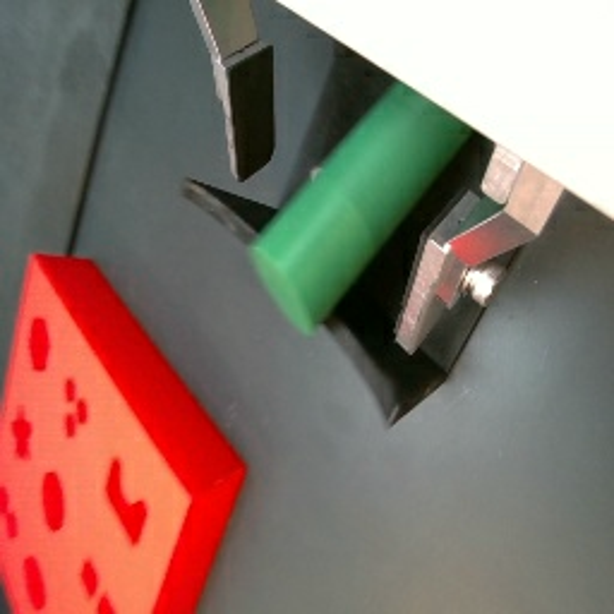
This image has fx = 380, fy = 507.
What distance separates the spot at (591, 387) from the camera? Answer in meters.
About 0.150 meters
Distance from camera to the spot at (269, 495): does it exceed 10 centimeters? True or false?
True
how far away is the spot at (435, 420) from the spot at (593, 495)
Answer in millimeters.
About 64 millimeters
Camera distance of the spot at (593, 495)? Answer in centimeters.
About 15.0 centimeters
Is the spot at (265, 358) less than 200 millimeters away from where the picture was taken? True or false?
False
